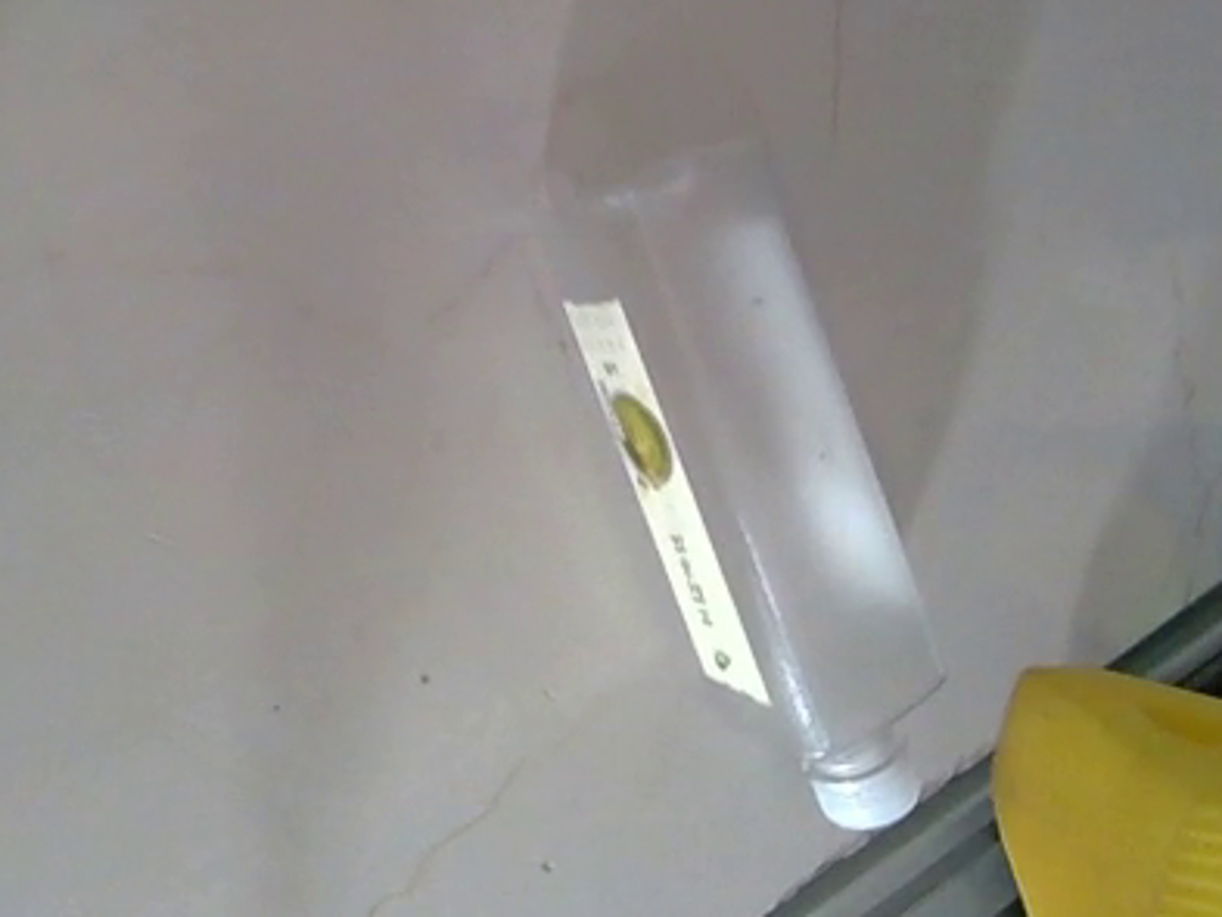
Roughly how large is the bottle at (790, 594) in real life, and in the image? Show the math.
True size ≈ 20.2 cm
Edge pixels: (646, 173), (871, 829)
Size in pixels = √((871 − 646)² + (829 − 173)²) = 694 px
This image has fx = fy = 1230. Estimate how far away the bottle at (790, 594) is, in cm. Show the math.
Depth = focal length × true size / size in pixels = 1230 × 20.2 / 694 = 35.8 cm
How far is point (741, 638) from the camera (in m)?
0.35
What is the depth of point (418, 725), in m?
0.35
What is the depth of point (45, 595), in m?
0.31
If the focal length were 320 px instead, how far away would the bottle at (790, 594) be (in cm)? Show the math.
Depth = focal length × true size / size in pixels = 320 × 20.2 / 694 = 9.3 cm
